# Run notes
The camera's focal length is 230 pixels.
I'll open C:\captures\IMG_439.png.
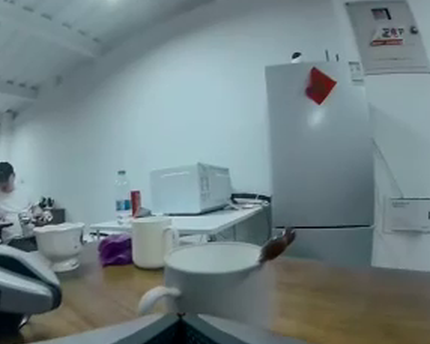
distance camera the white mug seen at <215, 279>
0.13 m.
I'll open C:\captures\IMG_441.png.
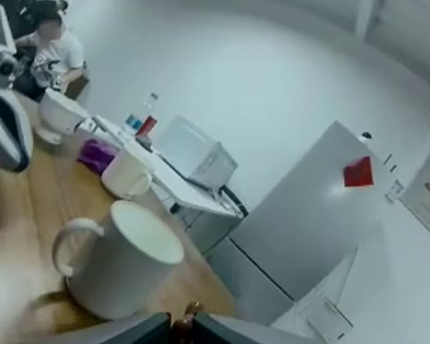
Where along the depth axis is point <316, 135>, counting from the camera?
1.65 m.
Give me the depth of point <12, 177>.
0.23 m.
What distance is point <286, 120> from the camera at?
1.75 m.
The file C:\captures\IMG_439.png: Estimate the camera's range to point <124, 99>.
2.27 m.
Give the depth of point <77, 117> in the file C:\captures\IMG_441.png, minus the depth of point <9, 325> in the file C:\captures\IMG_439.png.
0.25 m.
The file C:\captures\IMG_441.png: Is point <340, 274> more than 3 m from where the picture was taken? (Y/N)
N.
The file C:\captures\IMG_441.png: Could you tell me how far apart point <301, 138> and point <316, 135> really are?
0.11 m.
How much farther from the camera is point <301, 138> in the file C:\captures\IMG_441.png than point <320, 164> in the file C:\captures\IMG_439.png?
0.63 m.
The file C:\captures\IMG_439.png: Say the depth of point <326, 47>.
1.51 m.
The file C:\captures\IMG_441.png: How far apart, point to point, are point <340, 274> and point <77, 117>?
1.53 m.
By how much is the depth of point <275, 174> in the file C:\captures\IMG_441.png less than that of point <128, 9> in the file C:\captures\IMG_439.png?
0.40 m.
